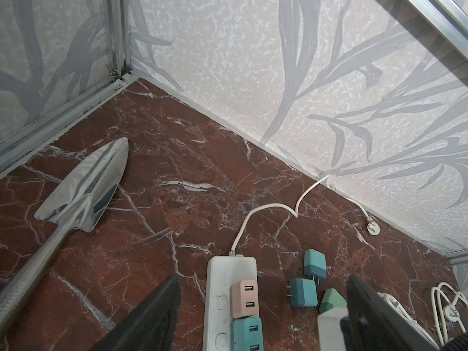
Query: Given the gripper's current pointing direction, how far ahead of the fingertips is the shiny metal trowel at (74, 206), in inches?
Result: Something like 6.5 inches.
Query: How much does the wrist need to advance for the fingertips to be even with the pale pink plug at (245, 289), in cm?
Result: 11.2 centimeters along the approach axis.
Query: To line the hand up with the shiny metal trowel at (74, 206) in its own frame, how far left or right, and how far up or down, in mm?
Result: Move 266 millimeters to the left and 75 millimeters down.
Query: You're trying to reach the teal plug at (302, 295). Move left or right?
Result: I'm going with right.
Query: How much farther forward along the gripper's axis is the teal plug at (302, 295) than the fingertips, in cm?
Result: Around 16.2 centimeters forward.
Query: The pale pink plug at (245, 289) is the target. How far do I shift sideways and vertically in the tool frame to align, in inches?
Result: The sideways and vertical offset from the gripper's axis to the pale pink plug at (245, 289) is 0.9 inches to the left and 6.5 inches down.
